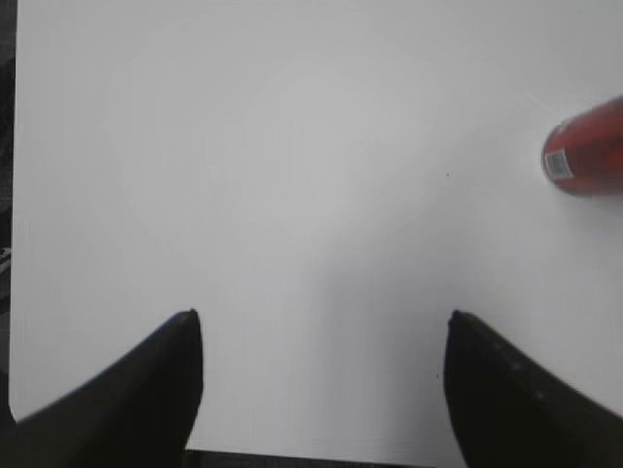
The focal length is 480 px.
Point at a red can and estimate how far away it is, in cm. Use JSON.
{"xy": [582, 150], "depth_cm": 27.0}
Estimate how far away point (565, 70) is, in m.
0.327
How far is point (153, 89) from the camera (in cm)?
34.9
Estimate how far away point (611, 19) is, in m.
0.325
